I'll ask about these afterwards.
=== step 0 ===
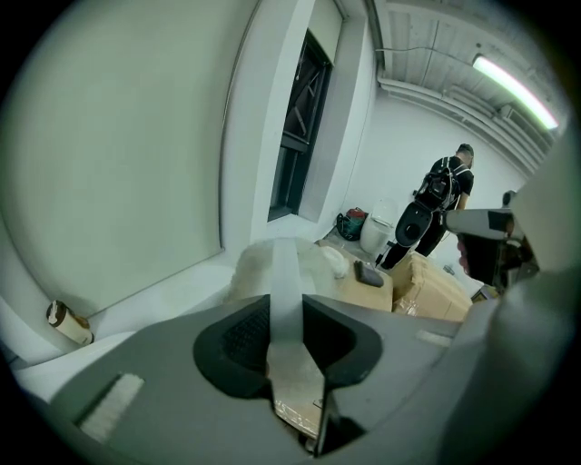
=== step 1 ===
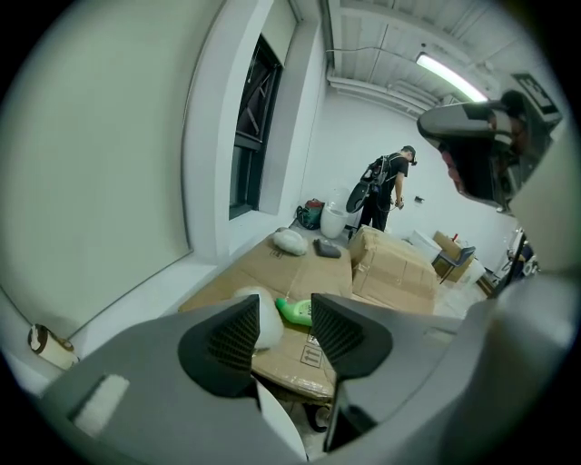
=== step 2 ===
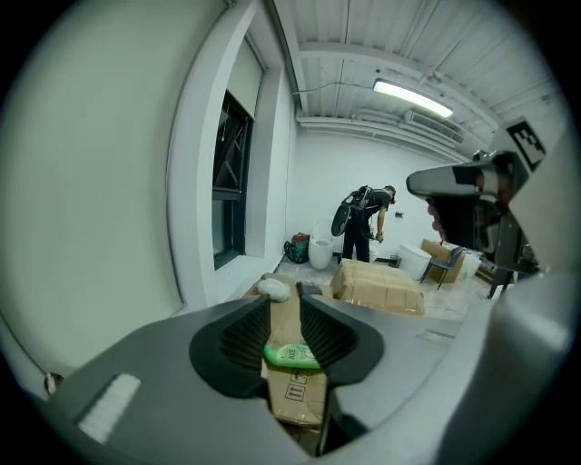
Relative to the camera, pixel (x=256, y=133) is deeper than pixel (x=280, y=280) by 29.8 centimetres.
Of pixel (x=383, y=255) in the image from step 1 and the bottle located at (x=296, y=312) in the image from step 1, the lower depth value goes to the bottle located at (x=296, y=312) in the image from step 1.
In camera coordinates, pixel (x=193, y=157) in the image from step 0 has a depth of 38.1 centimetres.
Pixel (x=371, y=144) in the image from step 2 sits 220.2 centimetres from the camera.
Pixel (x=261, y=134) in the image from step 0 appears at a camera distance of 35.6 centimetres.
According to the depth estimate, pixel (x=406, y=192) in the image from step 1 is 207.8 centimetres from the camera.
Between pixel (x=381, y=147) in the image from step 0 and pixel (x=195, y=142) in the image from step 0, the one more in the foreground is pixel (x=195, y=142) in the image from step 0.
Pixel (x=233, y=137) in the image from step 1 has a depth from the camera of 45.2 centimetres.
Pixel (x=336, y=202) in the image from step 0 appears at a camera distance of 161.5 centimetres.
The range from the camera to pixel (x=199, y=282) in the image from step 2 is 56.4 centimetres.
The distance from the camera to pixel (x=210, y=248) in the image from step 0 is 60.3 centimetres.
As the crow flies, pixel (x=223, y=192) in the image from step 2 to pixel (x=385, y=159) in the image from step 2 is 294.9 centimetres.
